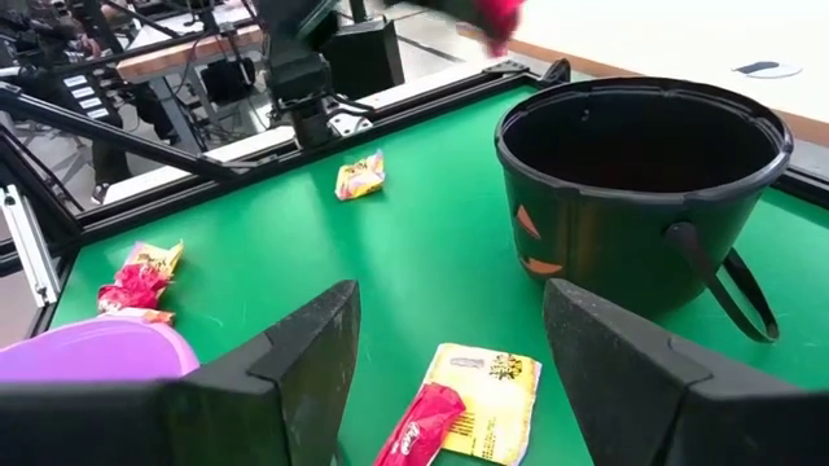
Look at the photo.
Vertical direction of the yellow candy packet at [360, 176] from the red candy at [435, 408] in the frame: up
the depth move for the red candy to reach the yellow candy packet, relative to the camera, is farther
